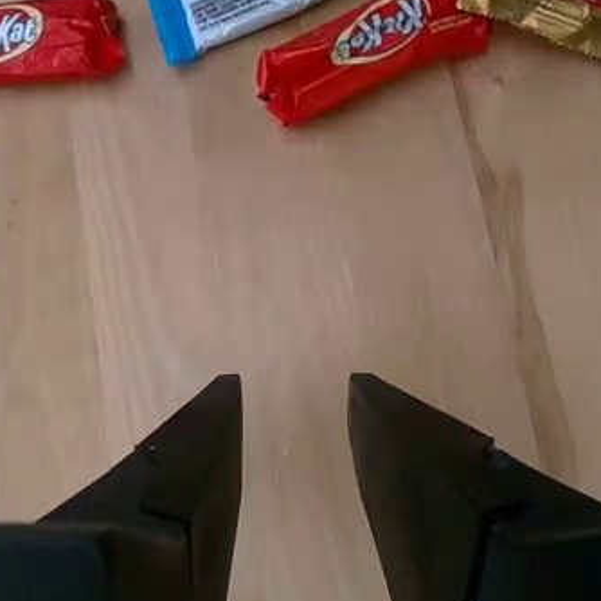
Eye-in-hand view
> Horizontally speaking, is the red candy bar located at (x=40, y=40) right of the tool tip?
No
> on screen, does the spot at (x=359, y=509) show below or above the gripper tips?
Below
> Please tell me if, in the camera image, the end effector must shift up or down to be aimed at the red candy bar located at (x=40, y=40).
Up
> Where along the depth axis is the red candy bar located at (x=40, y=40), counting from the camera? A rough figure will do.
0.21m
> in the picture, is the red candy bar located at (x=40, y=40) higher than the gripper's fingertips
Yes
